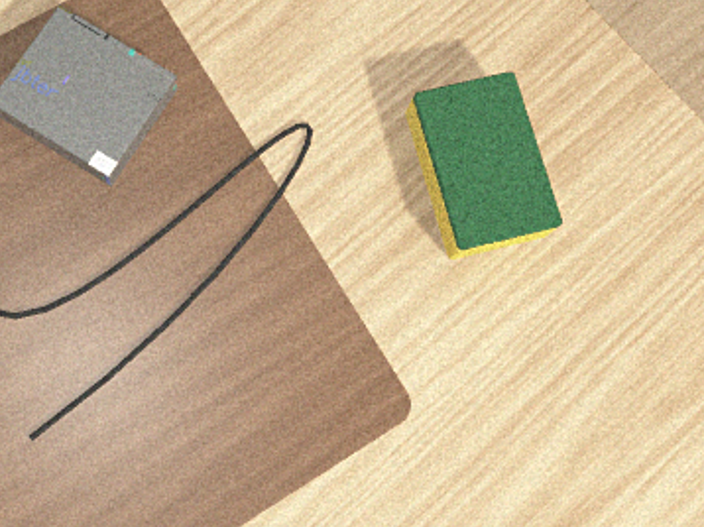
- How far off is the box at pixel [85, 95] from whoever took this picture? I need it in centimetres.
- about 67.8 cm
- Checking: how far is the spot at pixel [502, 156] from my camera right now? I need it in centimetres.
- about 69.5 cm
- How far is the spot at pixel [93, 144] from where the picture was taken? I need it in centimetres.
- about 67.4 cm
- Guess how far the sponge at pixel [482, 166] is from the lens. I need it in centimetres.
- about 69.2 cm
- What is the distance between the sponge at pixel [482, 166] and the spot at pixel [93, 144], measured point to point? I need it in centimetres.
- about 22.0 cm
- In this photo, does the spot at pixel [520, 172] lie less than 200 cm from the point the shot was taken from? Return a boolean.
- true
